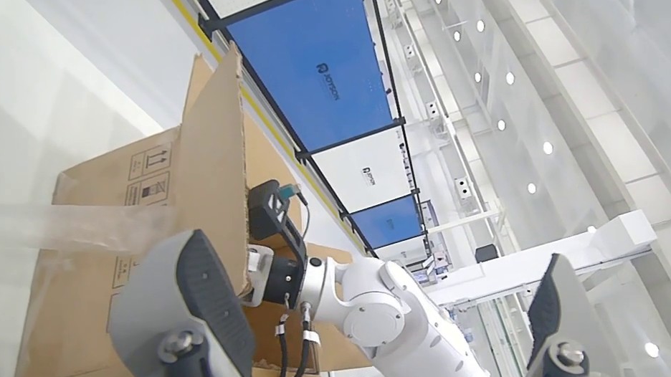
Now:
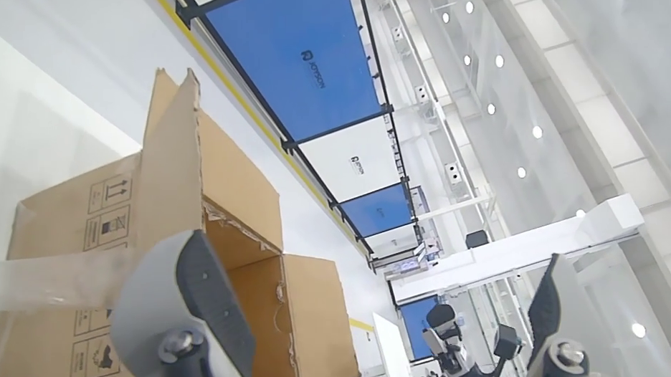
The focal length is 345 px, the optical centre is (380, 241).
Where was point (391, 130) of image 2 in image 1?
[402, 144]
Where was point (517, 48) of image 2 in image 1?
[528, 65]
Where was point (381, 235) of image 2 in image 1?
[391, 247]
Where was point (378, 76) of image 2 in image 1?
[391, 91]
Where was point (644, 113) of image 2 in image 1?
[655, 129]
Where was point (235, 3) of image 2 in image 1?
[255, 17]
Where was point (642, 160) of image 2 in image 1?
[654, 176]
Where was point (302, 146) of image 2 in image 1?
[314, 156]
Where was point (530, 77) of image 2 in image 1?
[541, 94]
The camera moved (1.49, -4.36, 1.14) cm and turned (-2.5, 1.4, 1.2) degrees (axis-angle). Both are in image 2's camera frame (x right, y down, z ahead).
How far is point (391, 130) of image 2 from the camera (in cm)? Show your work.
Same point in image 1: (402, 144)
Lens distortion: small
Without the rotation = (402, 144) rotated by (2.5, -1.4, -1.2) degrees = (392, 127)
Shift in y = 127 − 130 = -3 px, too small to triangulate
Depth by eye ≈ 360.3 cm
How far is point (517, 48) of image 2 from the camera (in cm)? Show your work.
Same point in image 1: (528, 65)
Lens distortion: small
Without the rotation = (528, 65) rotated by (2.5, -1.4, -1.2) degrees = (518, 44)
Shift in y = 44 − 48 = -4 px, too small to triangulate
Depth by eye ≈ 552.5 cm
